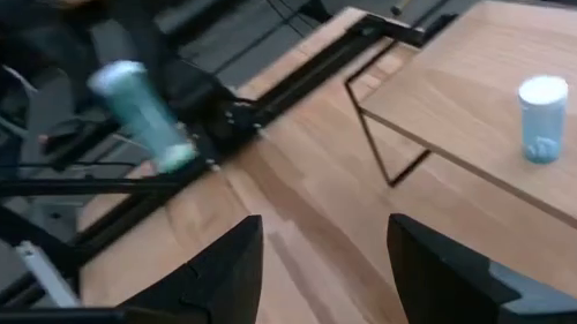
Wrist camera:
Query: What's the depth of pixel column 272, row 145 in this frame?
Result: about 66.3 centimetres
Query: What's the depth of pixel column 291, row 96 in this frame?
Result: about 71.9 centimetres
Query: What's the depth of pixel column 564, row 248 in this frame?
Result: about 35.4 centimetres
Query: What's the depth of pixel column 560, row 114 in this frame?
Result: about 23.4 centimetres
